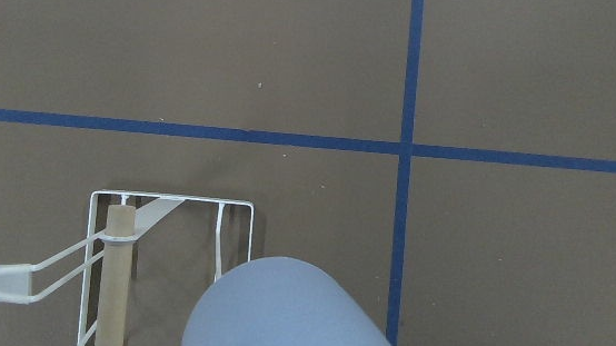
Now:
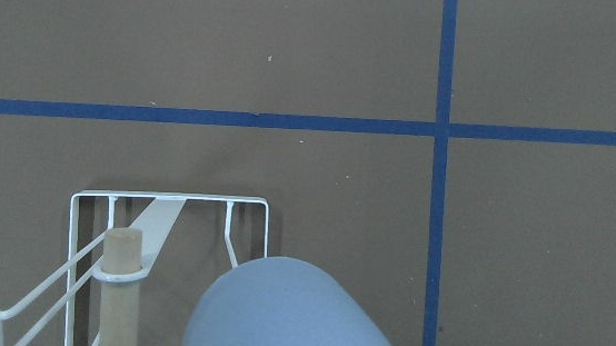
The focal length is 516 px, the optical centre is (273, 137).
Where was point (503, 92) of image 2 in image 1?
[460, 119]
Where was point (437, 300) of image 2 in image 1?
[399, 298]
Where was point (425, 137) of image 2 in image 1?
[391, 155]
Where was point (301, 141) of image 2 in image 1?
[284, 155]
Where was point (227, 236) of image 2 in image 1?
[218, 233]
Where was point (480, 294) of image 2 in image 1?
[438, 294]
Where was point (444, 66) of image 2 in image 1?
[408, 95]
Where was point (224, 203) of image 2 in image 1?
[216, 204]
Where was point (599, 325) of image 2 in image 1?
[547, 328]
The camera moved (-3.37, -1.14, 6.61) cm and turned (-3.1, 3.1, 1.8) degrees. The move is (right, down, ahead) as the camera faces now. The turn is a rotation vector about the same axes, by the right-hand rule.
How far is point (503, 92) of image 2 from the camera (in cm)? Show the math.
Match in image 1: (460, 119)
Lens distortion: small
Without the rotation = (460, 119) rotated by (3.1, -3.1, -1.8) degrees = (429, 86)
Shift in x = 429 - 503 = -74 px
Pixels from centre = 429 - 273 = 156 px
Depth = (focal length * move right - pixels from centre * move ahead) / shift = (516 * (-3.37) - 156 * 6.61) / (-74) = (-1738.92 - 1031.16) / (-74) = -2770.08 / (-74) = 37.4 cm
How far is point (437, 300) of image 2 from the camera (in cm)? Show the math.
Match in image 1: (399, 298)
Lens distortion: small
Without the rotation = (399, 298) rotated by (3.1, -3.1, -1.8) degrees = (373, 263)
Shift in x = 373 - 437 = -64 px
Pixels from centre = 373 - 273 = 100 px
Depth = (focal length * move right - pixels from centre * move ahead) / shift = (516 * (-3.37) - 100 * 6.61) / (-64) = (-1738.92 - 661) / (-64) = -2399.92 / (-64) = 37.5 cm
